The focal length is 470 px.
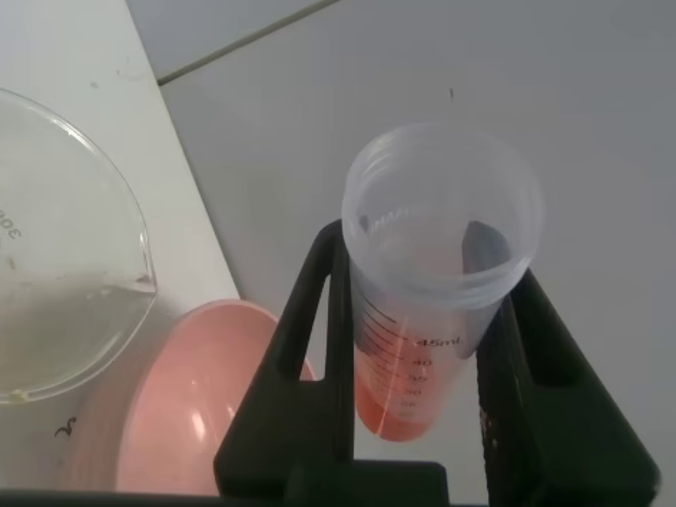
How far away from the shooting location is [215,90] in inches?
12.86

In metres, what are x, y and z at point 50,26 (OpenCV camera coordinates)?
(-0.161, -0.127, 0.272)

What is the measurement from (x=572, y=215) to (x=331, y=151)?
15.7 centimetres

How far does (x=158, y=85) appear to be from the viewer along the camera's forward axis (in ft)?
1.123

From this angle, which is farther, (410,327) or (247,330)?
(247,330)

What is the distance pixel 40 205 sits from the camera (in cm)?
16.3

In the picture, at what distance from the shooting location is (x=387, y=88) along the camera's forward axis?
287 mm

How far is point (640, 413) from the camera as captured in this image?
0.288 m

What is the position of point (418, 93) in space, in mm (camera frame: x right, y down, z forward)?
(50, -98, 282)

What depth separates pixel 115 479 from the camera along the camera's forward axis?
161mm

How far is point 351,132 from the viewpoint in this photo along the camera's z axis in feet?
0.992

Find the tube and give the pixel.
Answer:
(441, 267)

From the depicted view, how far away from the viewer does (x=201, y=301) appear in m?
0.325

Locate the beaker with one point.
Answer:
[17, 239]

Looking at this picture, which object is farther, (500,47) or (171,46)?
(171,46)

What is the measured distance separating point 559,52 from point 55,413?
12.41 inches

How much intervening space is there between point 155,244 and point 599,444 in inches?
11.16

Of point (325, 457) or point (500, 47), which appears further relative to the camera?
point (500, 47)

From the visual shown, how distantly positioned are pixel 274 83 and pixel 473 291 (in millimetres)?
263
